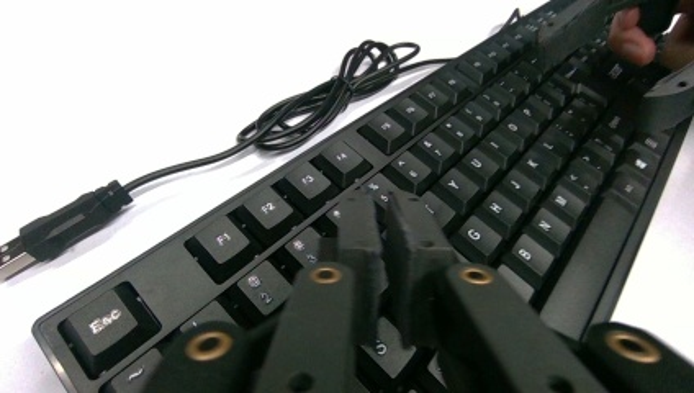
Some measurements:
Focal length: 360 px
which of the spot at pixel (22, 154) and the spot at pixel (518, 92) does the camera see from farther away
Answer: the spot at pixel (518, 92)
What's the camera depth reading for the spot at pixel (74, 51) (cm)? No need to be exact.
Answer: 19 cm
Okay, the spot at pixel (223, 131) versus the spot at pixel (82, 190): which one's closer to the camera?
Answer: the spot at pixel (82, 190)
